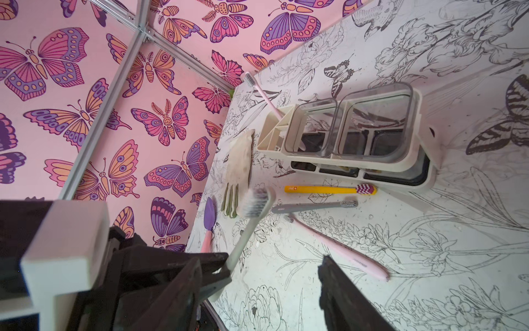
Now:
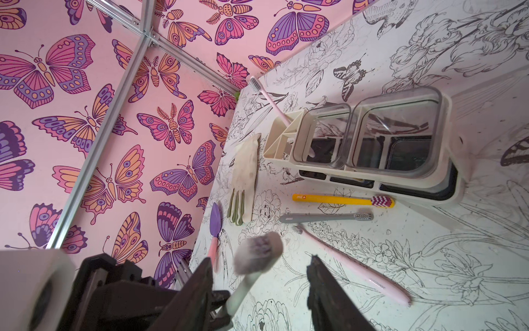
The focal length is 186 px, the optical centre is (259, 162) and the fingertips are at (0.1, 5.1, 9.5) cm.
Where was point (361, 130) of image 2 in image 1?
[347, 123]
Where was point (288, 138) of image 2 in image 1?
[281, 131]
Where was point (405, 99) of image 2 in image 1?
[384, 94]
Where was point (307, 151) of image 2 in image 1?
[298, 144]
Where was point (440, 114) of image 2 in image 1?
[411, 106]
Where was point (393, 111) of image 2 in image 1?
[376, 107]
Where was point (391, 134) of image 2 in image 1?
[374, 128]
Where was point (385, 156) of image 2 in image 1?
[369, 148]
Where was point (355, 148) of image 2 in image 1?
[340, 138]
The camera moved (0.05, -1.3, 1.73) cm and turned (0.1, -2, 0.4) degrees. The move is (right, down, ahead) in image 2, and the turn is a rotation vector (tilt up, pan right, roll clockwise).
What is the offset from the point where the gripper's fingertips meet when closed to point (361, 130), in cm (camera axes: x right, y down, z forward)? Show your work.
Same point in image 1: (347, 123)
Lens distortion: small
Without the rotation = (347, 123) rotated by (-0.1, 2, -0.4) degrees = (355, 122)
Disparity in y = 122 − 130 = -8 px, too small to triangulate
Depth by eye ≈ 21.7 cm
Right of the camera ≈ 11.9 cm
Down from the camera ≈ -3.4 cm
From the fingertips = (right, down, depth) − fingertips = (11.9, -3.4, 21.7) − (0.1, 5.1, 9.5) = (11.8, -8.5, 12.2) cm
Between the fingers? no
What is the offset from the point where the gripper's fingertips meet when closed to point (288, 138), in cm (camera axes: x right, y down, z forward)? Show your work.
Same point in image 1: (281, 131)
Lens distortion: small
Without the rotation = (281, 131) rotated by (-0.1, 2, -0.4) degrees = (287, 131)
Disparity in y = 131 − 138 = -7 px, too small to triangulate
Depth by eye ≈ 29.7 cm
Right of the camera ≈ 4.7 cm
Down from the camera ≈ -3.6 cm
From the fingertips = (right, down, depth) − fingertips = (4.7, -3.6, 29.7) − (0.1, 5.1, 9.5) = (4.6, -8.7, 20.2) cm
Between the fingers? no
